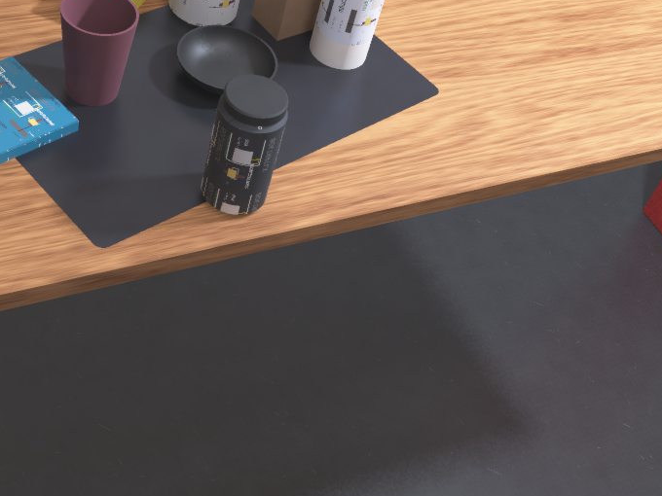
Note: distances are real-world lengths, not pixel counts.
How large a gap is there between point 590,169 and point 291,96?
39.9cm

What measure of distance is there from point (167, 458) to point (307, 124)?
844 millimetres

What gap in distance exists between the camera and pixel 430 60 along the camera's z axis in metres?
1.574

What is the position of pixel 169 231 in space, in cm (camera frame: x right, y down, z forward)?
(-17.4, -1.7, 125.7)

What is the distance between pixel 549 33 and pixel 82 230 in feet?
2.586

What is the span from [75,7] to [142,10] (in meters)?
0.188

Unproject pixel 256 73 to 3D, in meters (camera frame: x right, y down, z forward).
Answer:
(-0.093, -0.218, 1.460)

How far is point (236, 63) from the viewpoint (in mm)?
1469

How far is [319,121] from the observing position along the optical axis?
143.7 centimetres

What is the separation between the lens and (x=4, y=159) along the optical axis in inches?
49.89

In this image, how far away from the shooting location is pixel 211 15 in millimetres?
1489

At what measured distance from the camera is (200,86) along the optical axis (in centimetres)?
140.1

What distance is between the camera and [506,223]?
265.5cm

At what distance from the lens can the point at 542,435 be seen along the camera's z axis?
2268mm

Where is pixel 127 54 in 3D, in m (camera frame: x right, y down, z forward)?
(-0.232, -0.220, 1.329)

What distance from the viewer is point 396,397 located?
2.248 metres
